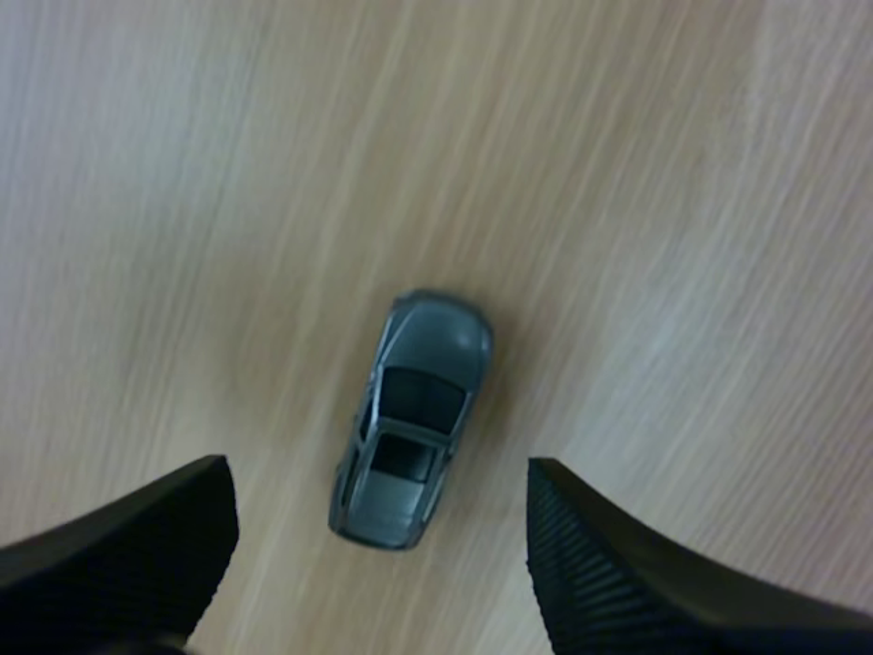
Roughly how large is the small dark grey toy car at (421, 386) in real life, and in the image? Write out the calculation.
True size ≈ 6.4 cm
Edge pixels: (369, 544), (452, 296)
Size in the image = √((452 − 369)² + (544 − 296)²) = 262 px
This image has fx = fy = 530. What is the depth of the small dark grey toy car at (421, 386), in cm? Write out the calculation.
Distance from the camera = focal length × true size / size in the image = 530 × 6.4 / 262 = 12.9 cm
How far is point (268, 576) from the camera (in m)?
0.153
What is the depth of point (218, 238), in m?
0.129
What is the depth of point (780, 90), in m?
0.118
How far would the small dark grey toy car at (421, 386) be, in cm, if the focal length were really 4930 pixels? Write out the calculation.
Distance from the camera = focal length × true size / size in the image = 4930 × 6.4 / 262 = 120.4 cm
